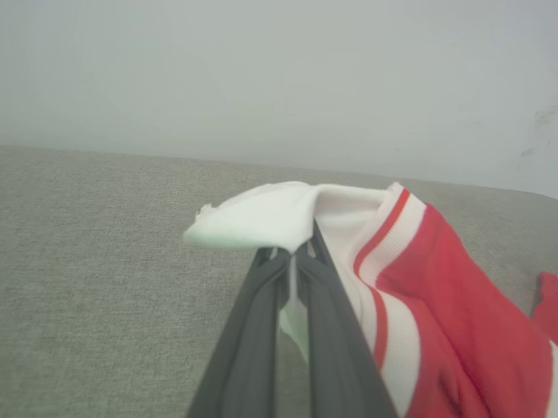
(1) How far is point column 156, row 293 from me, looking through this camera? A rough figure will do.
Solution: ~0.19 m
(2) how far apart point column 390, row 126 and point column 38, row 201
A rough figure will do.
Solution: ~0.54 m
(3) How far from the camera would you say point column 202, row 327 is? A rough figure will do.
Solution: ~0.18 m
(4) Camera distance of point column 243, row 176? A rough figure will do.
Solution: ~0.34 m
